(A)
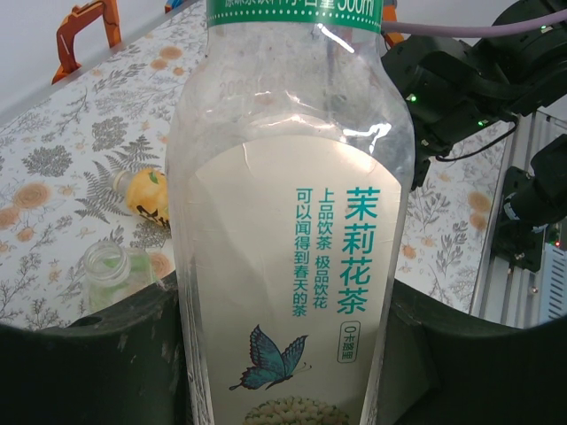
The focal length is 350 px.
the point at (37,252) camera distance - 41.5 centimetres.
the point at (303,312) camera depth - 7.5 centimetres.
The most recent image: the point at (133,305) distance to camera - 8.3 centimetres.
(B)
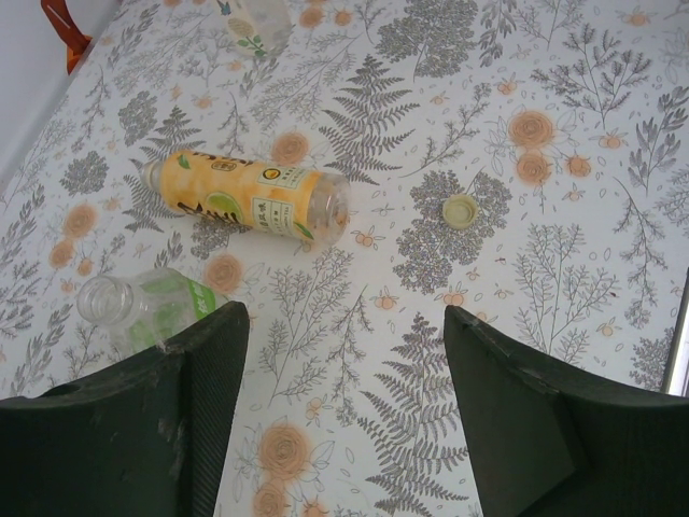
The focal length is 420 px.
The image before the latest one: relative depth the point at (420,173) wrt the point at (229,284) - 33.9 centimetres.
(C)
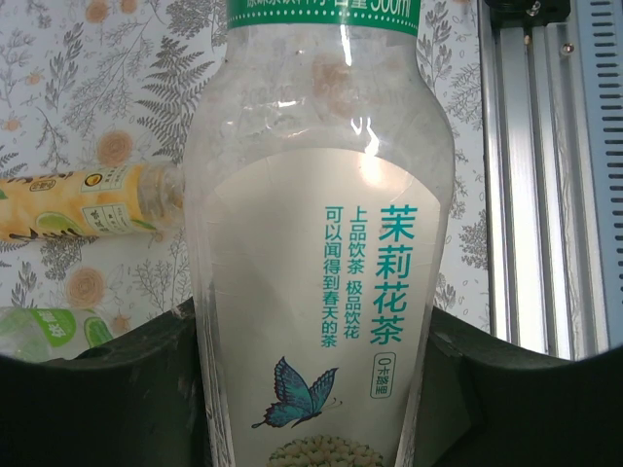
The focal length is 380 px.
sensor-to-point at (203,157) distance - 7.1 centimetres.
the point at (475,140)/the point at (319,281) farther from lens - The point at (475,140).
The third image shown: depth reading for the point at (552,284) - 32.4 centimetres.
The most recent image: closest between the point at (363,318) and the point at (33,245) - The point at (363,318).
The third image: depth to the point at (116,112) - 40.8 centimetres.
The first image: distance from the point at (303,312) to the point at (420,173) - 38.1 centimetres.
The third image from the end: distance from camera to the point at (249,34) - 7.0 centimetres.
